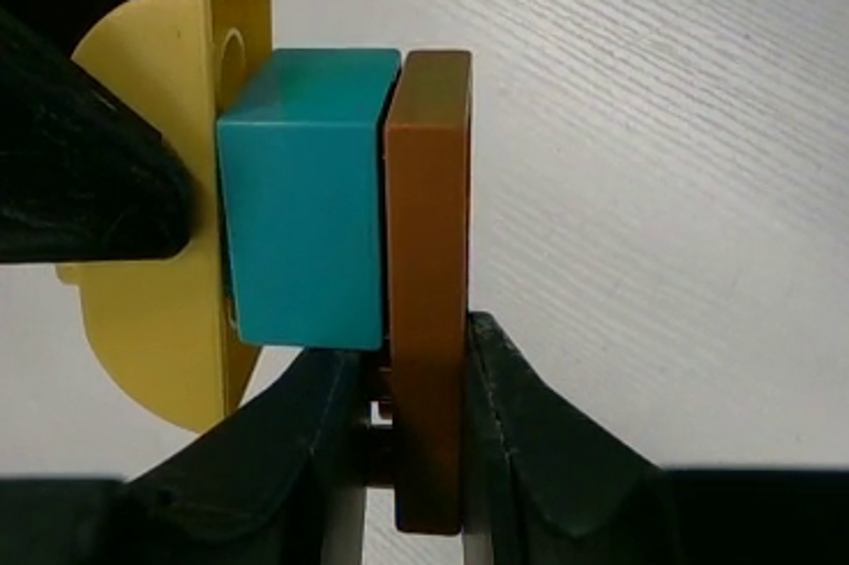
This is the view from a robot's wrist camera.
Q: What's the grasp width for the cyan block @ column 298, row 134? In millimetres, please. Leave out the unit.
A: 20
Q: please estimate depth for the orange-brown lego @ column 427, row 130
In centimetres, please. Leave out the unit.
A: 10.7
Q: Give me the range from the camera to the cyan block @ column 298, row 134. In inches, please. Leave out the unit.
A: 4.2
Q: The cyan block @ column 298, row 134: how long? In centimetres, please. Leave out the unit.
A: 4.2
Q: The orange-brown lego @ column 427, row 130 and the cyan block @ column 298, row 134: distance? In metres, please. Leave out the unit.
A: 0.015
